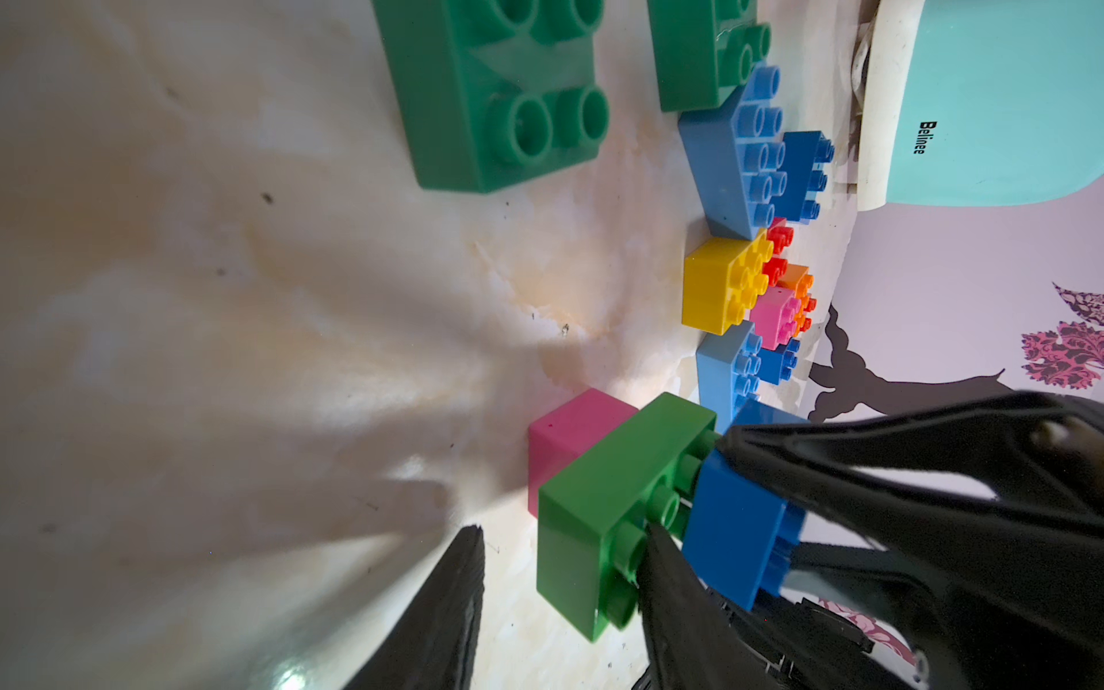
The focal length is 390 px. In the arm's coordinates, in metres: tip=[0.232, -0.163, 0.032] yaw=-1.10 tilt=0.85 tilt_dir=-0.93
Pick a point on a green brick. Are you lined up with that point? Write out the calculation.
Green brick: at (602, 471)
Spot straight below the gripper: (555, 549)
Gap right in the image ≈ 0.010 m
Gap up in the image ≈ 0.018 m
Image right, in the arm's axes = (cos(yaw), sin(yaw)) = (cos(-1.10), sin(-1.10)) = (0.454, -0.891)
Image up, in the arm's axes = (-sin(yaw), cos(yaw)) = (0.891, 0.454)
Move = gap right · image right + gap up · image up = 0.010 · (0.454, -0.891) + 0.018 · (0.891, 0.454) = (0.021, -0.001) m
Target = tip + move = (0.232, -0.163) + (0.021, -0.001) = (0.253, -0.164) m
Distance to move = √(0.021² + (-0.001)²) = 0.021 m
Lined up (within 0.02 m)? 0.021 ≥ 0.02, so no
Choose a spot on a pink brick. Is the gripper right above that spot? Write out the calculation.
Pink brick: at (568, 429)
Spot straight below the gripper: (555, 549)
Gap right in the image ≈ 0.019 m
Gap up in the image ≈ 0.018 m
Image right, in the arm's axes = (cos(yaw), sin(yaw)) = (cos(-1.10), sin(-1.10)) = (0.454, -0.891)
Image up, in the arm's axes = (-sin(yaw), cos(yaw)) = (0.891, 0.454)
Move = gap right · image right + gap up · image up = 0.019 · (0.454, -0.891) + 0.018 · (0.891, 0.454) = (0.025, -0.009) m
Target = tip + move = (0.232, -0.163) + (0.025, -0.009) = (0.257, -0.172) m
Distance to move = √(0.025² + (-0.009)²) = 0.027 m
Lined up (within 0.02 m)? 0.027 ≥ 0.02, so no
